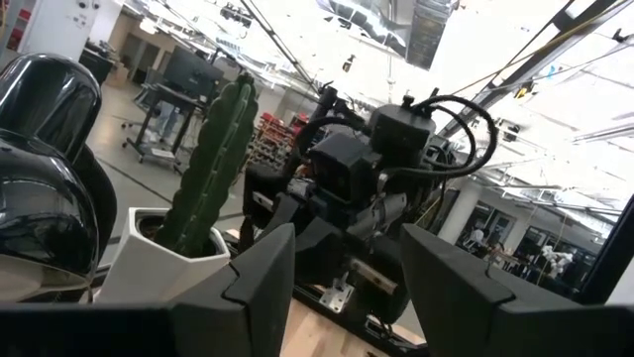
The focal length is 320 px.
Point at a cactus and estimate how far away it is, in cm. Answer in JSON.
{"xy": [219, 153], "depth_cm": 40.1}
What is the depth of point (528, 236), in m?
4.429
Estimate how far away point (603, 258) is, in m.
0.497
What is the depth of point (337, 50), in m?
4.321
